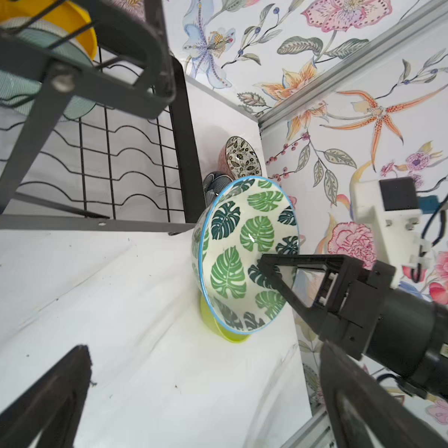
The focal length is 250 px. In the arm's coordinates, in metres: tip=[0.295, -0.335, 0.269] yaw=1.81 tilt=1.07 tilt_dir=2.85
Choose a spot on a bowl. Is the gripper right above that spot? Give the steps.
Bowl: pixel (245, 226)
Going straight down, the gripper lands at: (39, 342)
Error right in the image ~ 0.125 m
Error up in the image ~ 0.102 m
Image right, in the arm's axes = (cos(yaw), sin(yaw)) = (cos(1.81), sin(1.81)) = (-0.237, 0.972)
Image up, in the arm's axes = (-sin(yaw), cos(yaw)) = (-0.972, -0.237)
Move = error right * image right + error up * image up = 0.125 * (-0.237, 0.972) + 0.102 * (-0.972, -0.237) = (-0.129, 0.097) m
Goal = tip + move = (0.295, -0.335) + (-0.129, 0.097) = (0.166, -0.238) m
Distance to move = sqrt((-0.129)**2 + 0.097**2) = 0.161 m
Lined up (within 0.02 m)? 0.161 >= 0.02, so no
